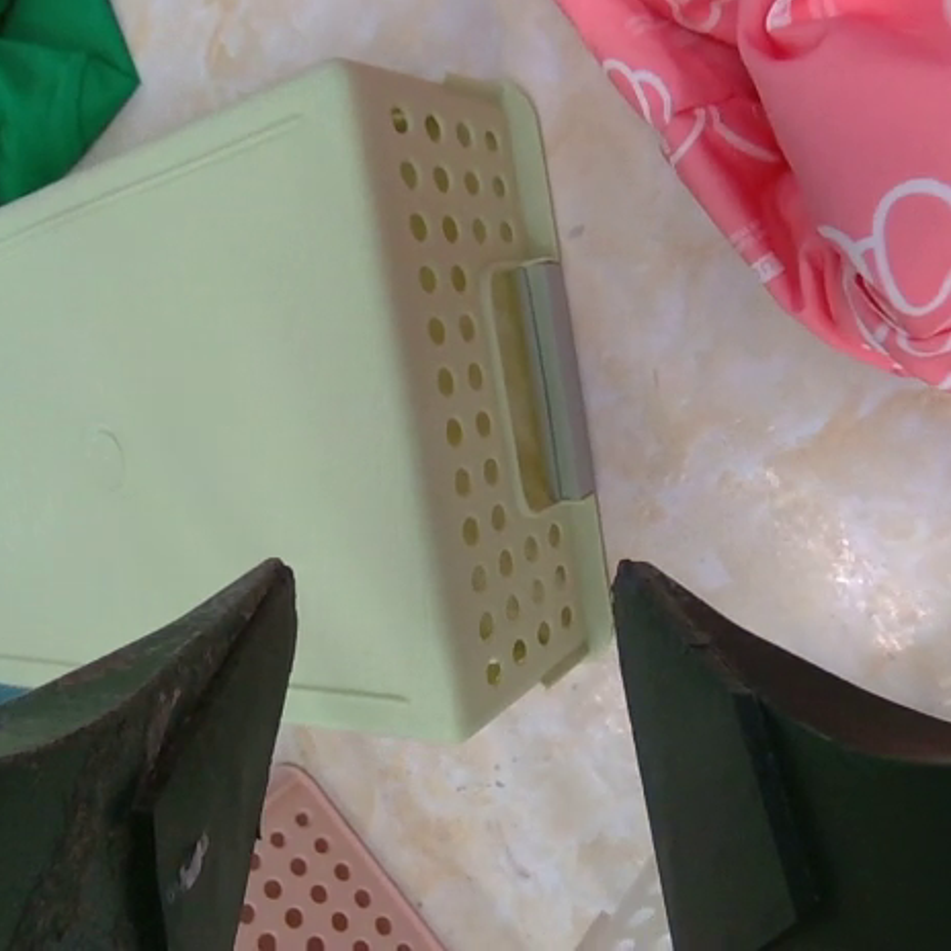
- the pink perforated tray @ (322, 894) distance from lens: 14.0 in
- required lateral move for the pink perforated tray: left
